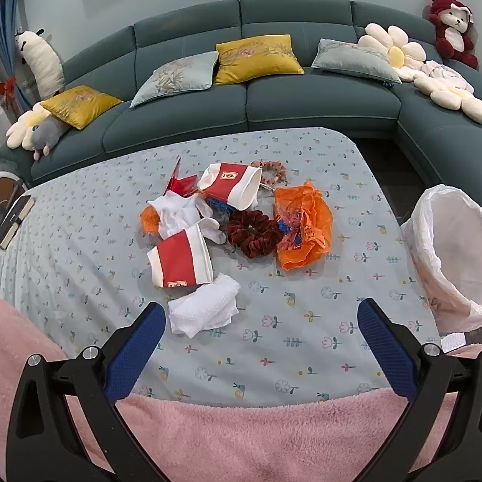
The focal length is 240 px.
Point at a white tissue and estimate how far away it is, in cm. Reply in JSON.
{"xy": [205, 302], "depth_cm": 27.7}
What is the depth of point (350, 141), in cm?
51.0
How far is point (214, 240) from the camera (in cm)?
36.1
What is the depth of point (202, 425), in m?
0.194
